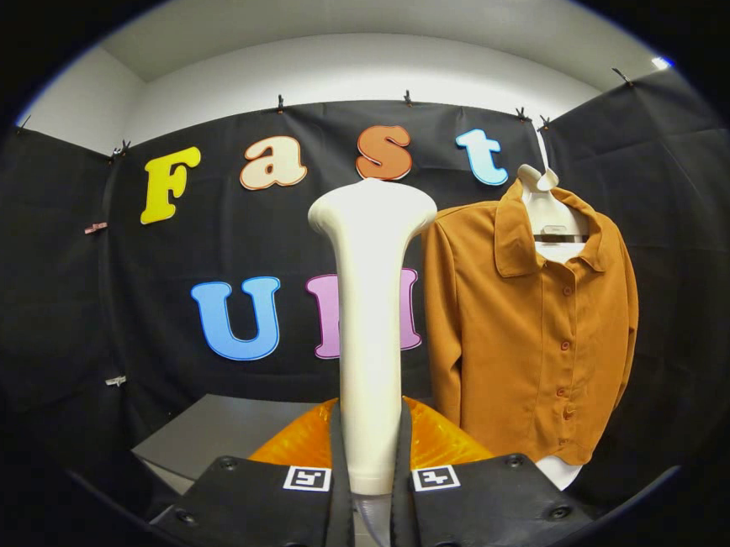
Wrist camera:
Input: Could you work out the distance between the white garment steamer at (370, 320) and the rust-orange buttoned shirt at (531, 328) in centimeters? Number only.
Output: 33.9
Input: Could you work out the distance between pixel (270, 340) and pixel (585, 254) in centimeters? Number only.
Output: 88.0
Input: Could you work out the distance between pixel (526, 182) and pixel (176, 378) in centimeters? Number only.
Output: 122.5
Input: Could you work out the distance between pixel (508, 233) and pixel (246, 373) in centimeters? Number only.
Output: 89.6
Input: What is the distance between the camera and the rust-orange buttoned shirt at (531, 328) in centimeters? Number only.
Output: 34.8
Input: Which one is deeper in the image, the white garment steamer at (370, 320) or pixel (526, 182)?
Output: pixel (526, 182)
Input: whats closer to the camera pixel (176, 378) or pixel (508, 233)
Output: pixel (508, 233)
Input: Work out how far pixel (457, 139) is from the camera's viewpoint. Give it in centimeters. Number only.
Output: 95.8
